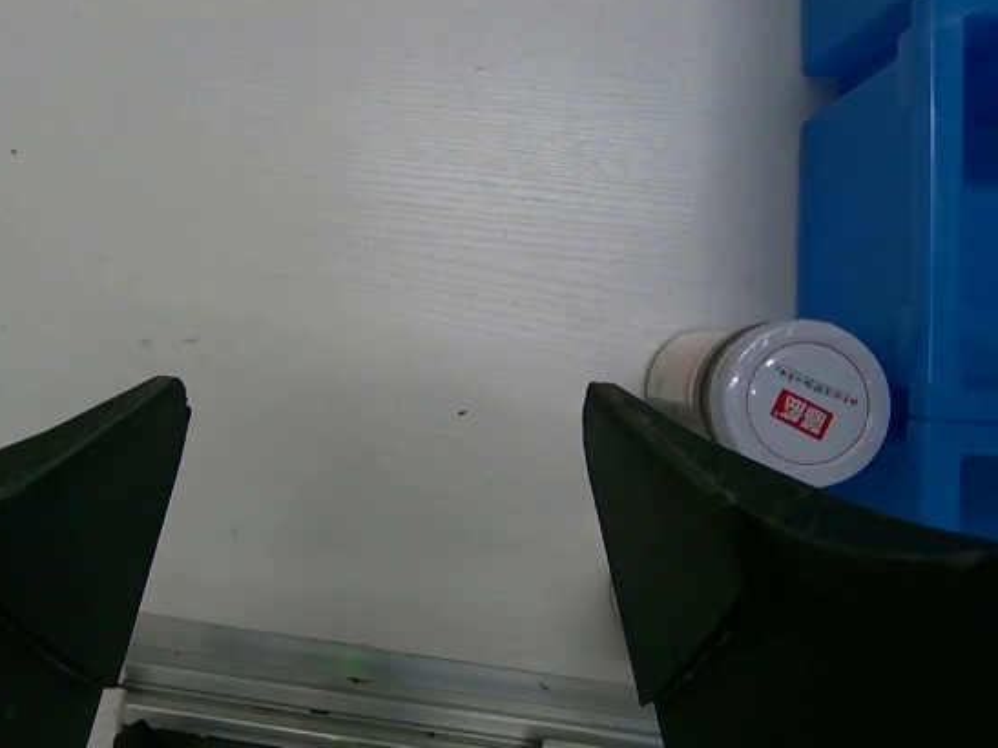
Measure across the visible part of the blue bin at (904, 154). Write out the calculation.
Actual size ≈ 13.8 cm
Opposite edges: (901, 37), (901, 415)
Apparent size = 415 − 37 = 378 px
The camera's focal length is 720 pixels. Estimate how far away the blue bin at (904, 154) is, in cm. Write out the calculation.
Distance from the camera = focal length × actual size ÷ apparent size = 720 × 13.8 ÷ 378 = 26.3 cm
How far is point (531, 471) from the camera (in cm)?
35.2
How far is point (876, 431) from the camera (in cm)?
25.4
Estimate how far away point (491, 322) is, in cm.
35.6
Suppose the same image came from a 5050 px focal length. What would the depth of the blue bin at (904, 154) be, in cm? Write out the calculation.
Distance from the camera = focal length × actual size ÷ apparent size = 5050 × 13.8 ÷ 378 = 184.4 cm
